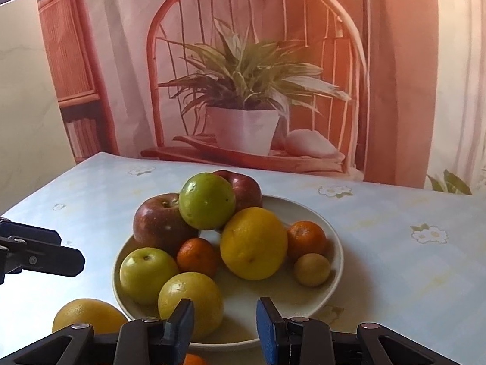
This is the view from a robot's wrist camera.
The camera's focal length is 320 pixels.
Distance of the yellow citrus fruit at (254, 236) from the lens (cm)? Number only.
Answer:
24.3
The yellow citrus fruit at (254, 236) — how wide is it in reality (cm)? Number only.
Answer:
5.3
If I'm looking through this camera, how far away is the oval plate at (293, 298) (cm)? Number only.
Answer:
24.8
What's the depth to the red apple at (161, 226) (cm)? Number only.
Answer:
27.4
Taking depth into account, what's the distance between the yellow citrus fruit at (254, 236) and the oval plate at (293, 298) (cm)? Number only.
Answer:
5.9
